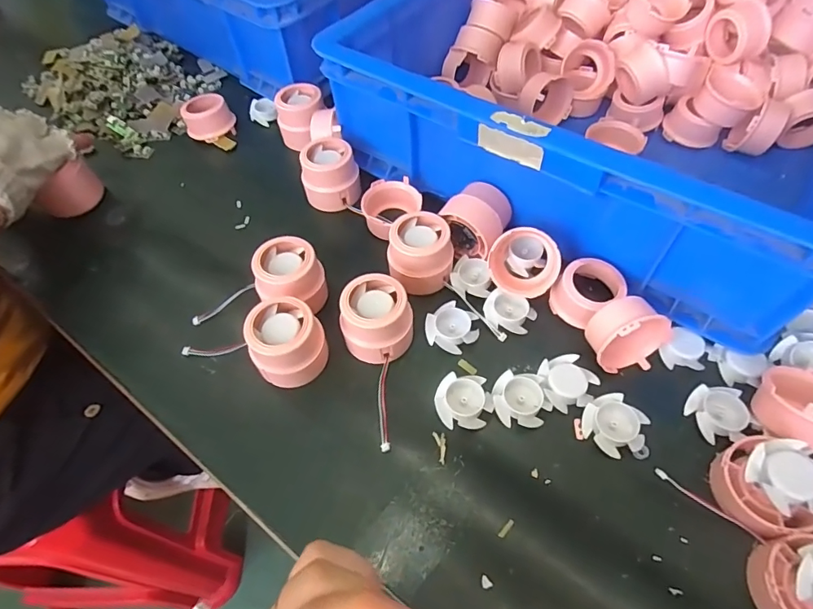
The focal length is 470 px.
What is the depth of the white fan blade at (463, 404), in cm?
33.0
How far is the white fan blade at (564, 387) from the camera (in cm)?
33.4
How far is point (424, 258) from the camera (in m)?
0.362
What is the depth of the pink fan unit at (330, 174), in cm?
44.8
